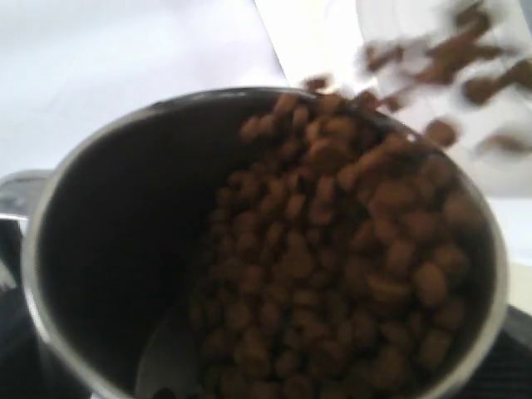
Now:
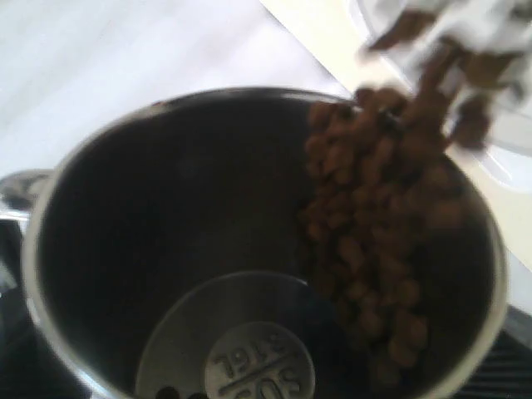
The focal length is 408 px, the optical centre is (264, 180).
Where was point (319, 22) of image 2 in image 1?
[291, 13]
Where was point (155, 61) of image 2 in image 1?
out of view
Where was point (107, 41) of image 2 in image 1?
out of view
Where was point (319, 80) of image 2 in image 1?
[270, 69]
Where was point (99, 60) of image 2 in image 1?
out of view
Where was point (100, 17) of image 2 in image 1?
out of view
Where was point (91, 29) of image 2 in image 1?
out of view
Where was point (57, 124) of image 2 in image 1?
out of view
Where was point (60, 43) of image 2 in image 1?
out of view
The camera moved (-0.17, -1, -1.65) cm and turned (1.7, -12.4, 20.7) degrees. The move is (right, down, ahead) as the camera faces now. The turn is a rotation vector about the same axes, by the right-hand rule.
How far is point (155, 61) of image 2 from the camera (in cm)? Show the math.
Same point in image 1: out of view, so can't triangulate
Depth ≈ 57.0 cm
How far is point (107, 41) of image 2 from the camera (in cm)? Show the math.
Same point in image 1: out of view, so can't triangulate
Depth ≈ 57.3 cm
